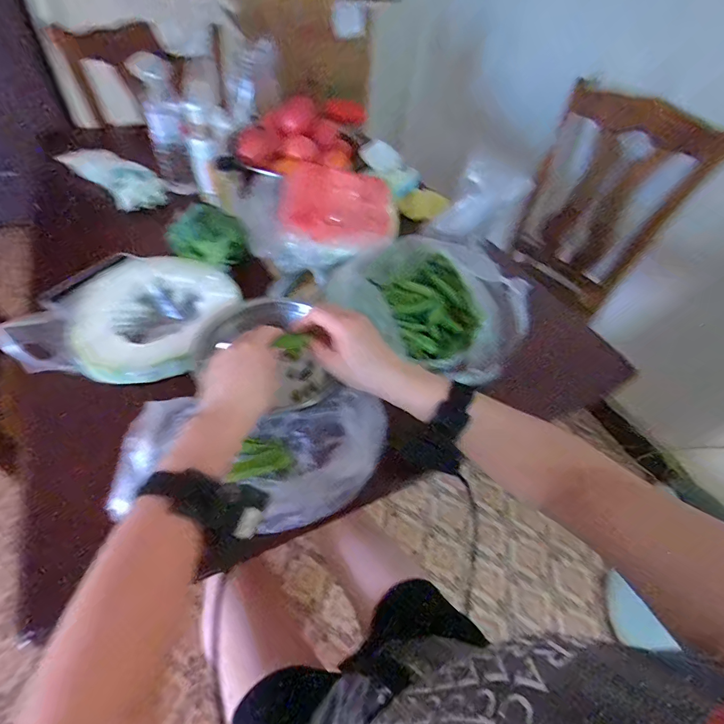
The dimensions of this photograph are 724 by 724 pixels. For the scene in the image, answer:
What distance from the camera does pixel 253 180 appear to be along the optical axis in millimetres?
755

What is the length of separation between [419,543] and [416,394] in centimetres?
86.6

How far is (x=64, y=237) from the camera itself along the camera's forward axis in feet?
2.88

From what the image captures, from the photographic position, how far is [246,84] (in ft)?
3.15

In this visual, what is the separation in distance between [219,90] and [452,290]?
43.51 inches

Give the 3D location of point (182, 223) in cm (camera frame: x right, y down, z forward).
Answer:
(-27.2, -20.9, 61.6)

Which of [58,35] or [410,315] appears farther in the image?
[58,35]

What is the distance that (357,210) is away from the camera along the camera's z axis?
67.2 cm

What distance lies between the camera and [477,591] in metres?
1.08

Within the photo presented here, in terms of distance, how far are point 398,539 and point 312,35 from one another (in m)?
1.39

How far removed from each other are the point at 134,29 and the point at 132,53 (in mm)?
55

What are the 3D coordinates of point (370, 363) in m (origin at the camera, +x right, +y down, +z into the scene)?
(0.010, 0.002, 0.443)

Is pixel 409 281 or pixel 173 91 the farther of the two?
pixel 173 91

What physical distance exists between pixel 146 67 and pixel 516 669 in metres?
1.51

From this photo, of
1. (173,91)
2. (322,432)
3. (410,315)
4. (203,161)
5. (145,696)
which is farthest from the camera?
(173,91)

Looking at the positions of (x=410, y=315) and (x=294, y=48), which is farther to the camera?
(x=294, y=48)

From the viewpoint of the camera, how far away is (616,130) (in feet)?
3.60

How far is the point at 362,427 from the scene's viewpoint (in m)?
0.48

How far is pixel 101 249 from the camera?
35.53 inches

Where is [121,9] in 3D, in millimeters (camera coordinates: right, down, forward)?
(-956, -1400, 1613)

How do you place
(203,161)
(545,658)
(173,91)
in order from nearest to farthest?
(545,658), (203,161), (173,91)

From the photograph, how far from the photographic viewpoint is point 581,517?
39.5 centimetres

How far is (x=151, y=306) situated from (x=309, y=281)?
23.3 cm
